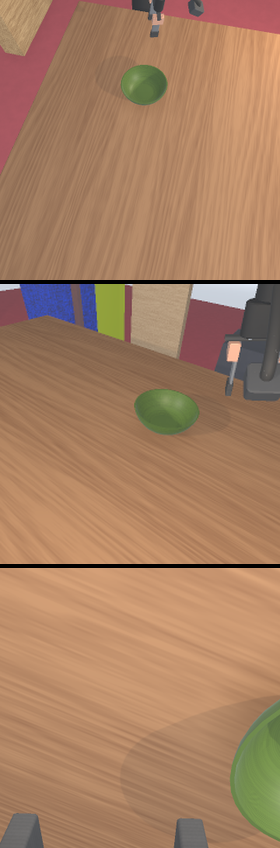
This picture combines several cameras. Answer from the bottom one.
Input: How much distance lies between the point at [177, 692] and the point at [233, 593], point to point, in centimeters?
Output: 8.1 cm
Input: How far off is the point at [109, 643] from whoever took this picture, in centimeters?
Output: 23.2 cm
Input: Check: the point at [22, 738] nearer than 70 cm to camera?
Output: yep
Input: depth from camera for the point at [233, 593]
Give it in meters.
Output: 0.201 m
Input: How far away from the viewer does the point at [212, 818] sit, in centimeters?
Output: 31.6 cm
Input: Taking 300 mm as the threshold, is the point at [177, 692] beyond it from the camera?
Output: nope
